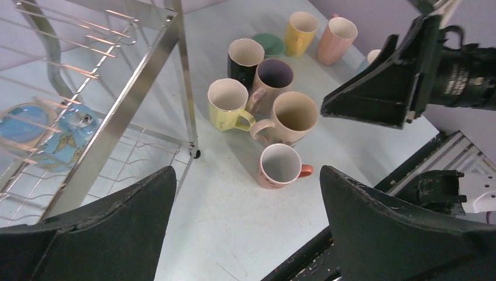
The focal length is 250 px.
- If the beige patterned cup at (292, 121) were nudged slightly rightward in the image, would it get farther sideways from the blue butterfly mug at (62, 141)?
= yes
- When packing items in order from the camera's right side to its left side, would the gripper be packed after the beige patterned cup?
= yes
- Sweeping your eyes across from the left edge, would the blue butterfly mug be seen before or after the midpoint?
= before
